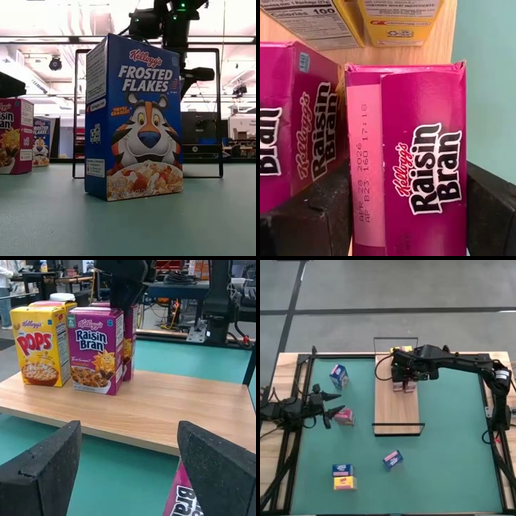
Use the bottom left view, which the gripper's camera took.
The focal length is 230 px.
I need the distance between the fingertips and the pink box @ (x=186, y=498). ~41 millimetres
